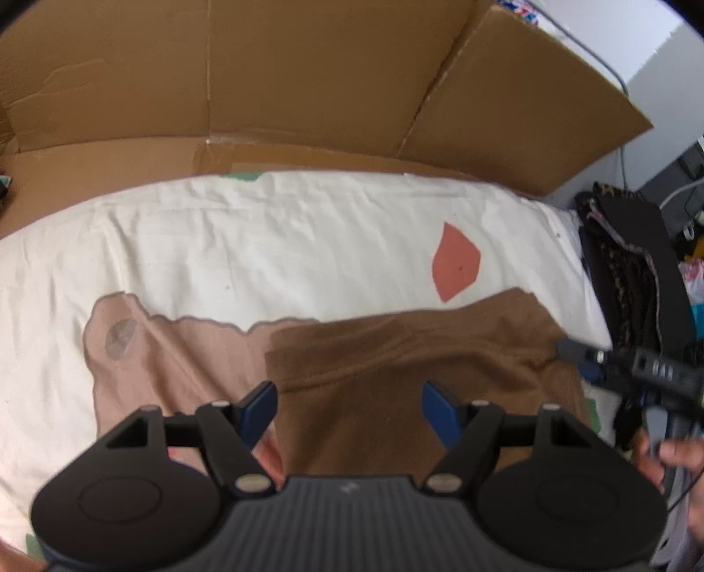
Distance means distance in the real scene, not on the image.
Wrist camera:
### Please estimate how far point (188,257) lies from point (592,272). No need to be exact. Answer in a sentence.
Point (188,257) and point (592,272) are 45 centimeters apart.

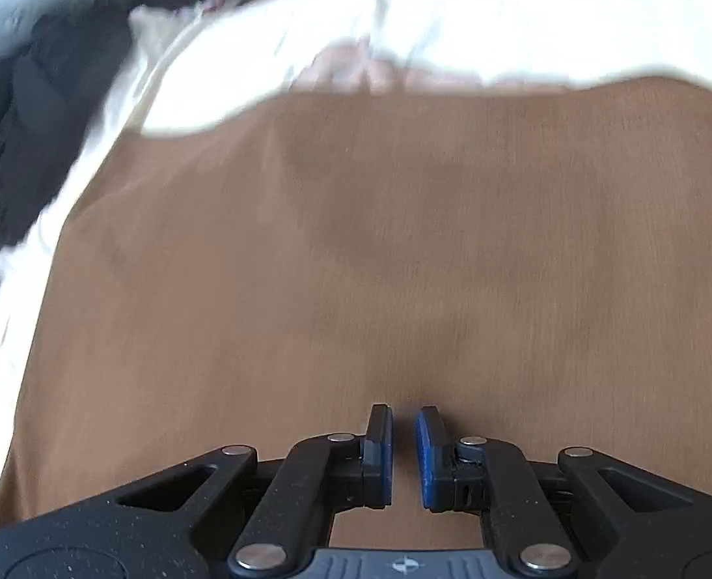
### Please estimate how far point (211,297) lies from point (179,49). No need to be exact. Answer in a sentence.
Point (211,297) and point (179,49) are 28 centimeters apart.

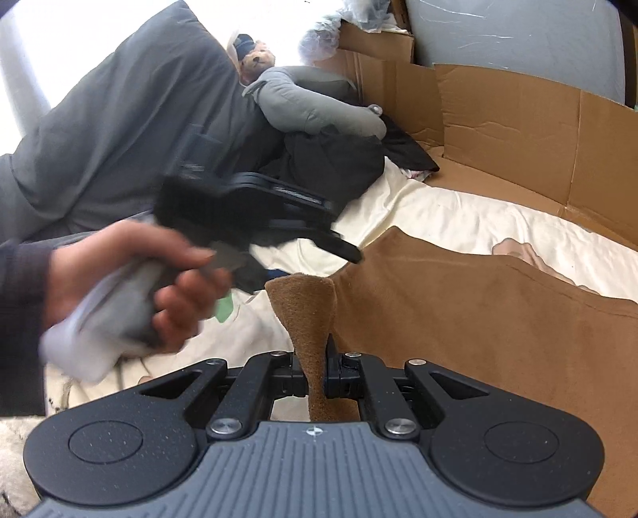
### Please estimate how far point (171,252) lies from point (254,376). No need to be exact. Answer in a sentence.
Point (171,252) and point (254,376) are 14 centimeters apart.

